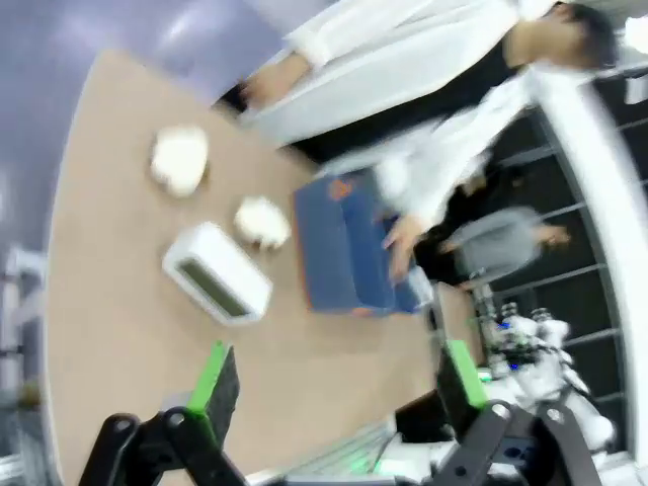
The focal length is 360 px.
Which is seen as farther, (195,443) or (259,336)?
(259,336)

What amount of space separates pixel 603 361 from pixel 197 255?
15.232 ft

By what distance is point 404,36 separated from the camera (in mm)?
629

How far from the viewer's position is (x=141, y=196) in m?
0.410

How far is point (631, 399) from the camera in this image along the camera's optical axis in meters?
2.907

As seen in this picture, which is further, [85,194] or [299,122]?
[299,122]

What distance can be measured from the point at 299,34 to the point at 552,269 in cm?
439.9

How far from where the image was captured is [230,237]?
1.775 ft

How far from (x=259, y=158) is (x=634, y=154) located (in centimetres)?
485.2

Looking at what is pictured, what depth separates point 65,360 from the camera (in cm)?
27.3

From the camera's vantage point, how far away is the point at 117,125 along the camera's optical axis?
0.396m

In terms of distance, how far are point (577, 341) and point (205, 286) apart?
4527 millimetres

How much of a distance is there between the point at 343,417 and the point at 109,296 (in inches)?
19.36

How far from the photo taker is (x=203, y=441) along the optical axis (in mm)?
87

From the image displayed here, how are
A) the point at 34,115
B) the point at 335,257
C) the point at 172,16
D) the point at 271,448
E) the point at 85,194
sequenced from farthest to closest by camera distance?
the point at 172,16 > the point at 34,115 > the point at 335,257 > the point at 271,448 > the point at 85,194

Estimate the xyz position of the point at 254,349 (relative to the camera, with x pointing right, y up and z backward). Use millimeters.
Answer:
(-112, -128, -516)

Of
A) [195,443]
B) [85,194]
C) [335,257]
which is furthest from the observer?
[335,257]

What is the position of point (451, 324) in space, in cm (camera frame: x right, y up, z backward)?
(75.9, -39.3, -220.7)

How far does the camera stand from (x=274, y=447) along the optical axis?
0.486m

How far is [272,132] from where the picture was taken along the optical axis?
76.7cm

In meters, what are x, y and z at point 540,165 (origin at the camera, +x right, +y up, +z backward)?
(2.770, 1.285, -4.193)

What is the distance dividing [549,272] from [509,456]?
4.701m

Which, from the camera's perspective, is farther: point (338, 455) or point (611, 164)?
point (611, 164)
